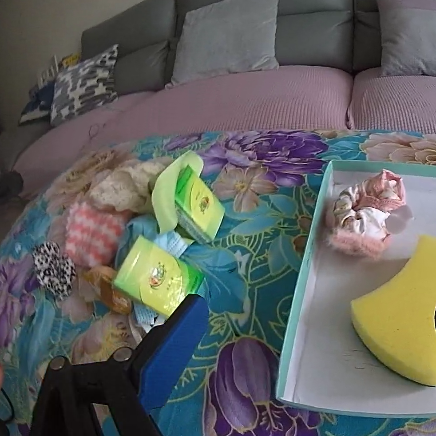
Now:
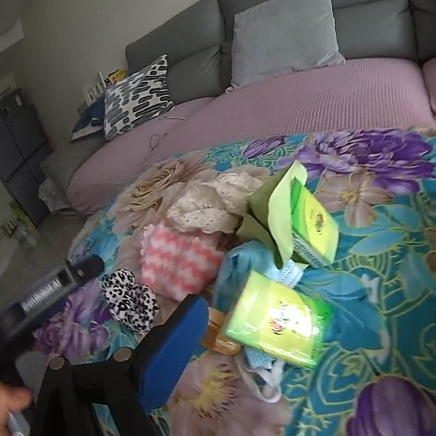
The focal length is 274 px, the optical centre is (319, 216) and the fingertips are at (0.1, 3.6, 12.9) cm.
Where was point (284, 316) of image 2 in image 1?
[160, 274]
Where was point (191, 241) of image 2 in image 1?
[106, 217]
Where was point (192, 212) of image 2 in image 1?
[109, 192]
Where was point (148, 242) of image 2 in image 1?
[73, 218]
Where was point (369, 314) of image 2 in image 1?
[236, 283]
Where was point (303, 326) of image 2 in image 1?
[176, 285]
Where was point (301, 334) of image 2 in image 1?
[174, 292]
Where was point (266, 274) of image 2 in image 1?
[154, 241]
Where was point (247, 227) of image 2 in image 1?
[147, 204]
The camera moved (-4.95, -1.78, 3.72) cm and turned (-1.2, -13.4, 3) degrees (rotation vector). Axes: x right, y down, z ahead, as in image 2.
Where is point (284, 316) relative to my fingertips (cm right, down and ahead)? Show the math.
Match in image 1: (160, 274)
Lens distortion: too large to triangulate
Estimated depth ≈ 15.9 cm
Right of the camera ≈ -2.1 cm
Down from the camera ≈ 6.1 cm
From the fingertips = (right, down, depth) - fingertips = (-2.1, 6.1, 15.9) - (0.1, 3.6, 12.9) = (-2.2, 2.5, 3.0) cm
Between the fingers? no
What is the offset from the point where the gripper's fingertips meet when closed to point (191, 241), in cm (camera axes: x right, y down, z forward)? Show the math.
Match in image 1: (106, 217)
Lens distortion: noticeable, but triangulation still works here
With the camera's turn undone = (106, 217) rotated by (1.2, 13.4, -3) degrees = (195, 220)
Disparity in y = 220 - 241 = -21 px
Pixels from centre = 220 - 216 = 4 px
Depth = (focal length · move down - pixels from centre · move ahead) / disparity = (274 · (-1.78) - 4 · 3.72) / (-21) = (-487.72 - 14.88) / (-21) = -502.6 / (-21) = 23.9 cm
Right of the camera ≈ -12.1 cm
Down from the camera ≈ 2.3 cm
From the fingertips = (right, down, depth) - fingertips = (-12.1, 2.3, 23.9) - (0.1, 3.6, 12.9) = (-12.2, -1.3, 11.0) cm
Between the fingers? no
